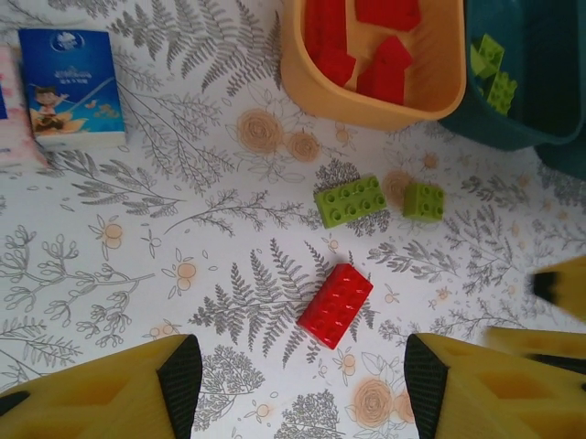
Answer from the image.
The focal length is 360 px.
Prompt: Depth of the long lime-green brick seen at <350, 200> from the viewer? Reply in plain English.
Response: Estimated at 31 cm.

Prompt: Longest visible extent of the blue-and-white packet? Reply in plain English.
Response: I'd guess 7 cm.

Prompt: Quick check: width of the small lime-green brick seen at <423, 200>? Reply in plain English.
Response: 4 cm wide.

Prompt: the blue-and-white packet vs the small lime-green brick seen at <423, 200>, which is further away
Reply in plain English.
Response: That would be the small lime-green brick.

